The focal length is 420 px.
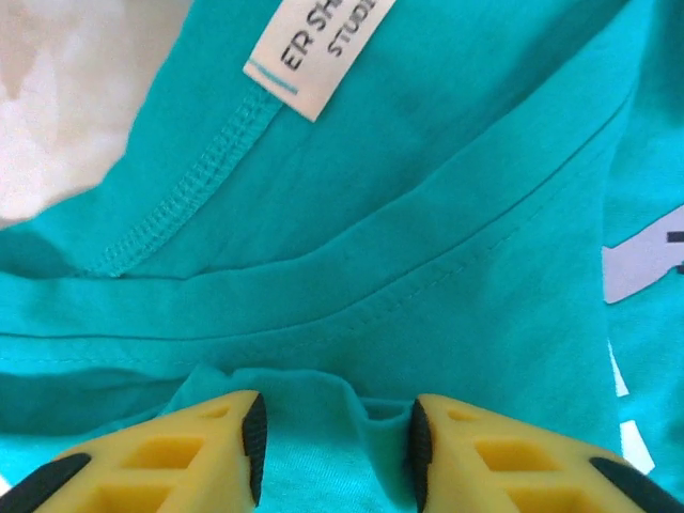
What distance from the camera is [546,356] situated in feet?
0.298

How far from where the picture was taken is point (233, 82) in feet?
0.298

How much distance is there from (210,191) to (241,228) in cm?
1.0

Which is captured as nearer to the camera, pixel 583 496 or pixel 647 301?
pixel 583 496

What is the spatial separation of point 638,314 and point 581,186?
0.111ft

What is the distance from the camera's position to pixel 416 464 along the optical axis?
0.295 ft

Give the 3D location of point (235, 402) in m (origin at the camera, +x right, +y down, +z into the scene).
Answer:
(-0.020, 0.029, 0.084)

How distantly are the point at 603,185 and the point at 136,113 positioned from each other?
105 mm

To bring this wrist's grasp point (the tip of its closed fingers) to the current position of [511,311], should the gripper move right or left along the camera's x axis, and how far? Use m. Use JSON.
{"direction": "right", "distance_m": 0.037}

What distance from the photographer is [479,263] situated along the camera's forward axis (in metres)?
0.088

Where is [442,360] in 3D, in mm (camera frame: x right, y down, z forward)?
(24, 22, 92)

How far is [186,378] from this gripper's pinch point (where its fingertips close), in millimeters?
37

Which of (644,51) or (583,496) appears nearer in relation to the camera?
(583,496)

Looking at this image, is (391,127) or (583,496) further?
(391,127)

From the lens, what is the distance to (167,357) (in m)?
0.098

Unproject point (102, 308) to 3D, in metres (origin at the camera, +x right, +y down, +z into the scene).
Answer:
(-0.055, 0.011, 0.099)

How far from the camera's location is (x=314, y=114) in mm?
89

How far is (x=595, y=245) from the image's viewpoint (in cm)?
8.8

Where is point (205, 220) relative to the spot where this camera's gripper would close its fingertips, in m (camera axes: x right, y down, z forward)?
(-0.030, -0.043, 0.001)

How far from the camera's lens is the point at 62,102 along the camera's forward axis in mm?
100

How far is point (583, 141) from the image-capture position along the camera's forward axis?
83 millimetres

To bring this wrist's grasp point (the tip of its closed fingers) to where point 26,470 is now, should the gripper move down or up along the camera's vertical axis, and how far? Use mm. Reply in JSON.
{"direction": "down", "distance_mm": 19}

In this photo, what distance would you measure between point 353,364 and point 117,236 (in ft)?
0.203

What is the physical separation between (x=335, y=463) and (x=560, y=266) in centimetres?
6.3

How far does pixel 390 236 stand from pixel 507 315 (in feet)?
0.100
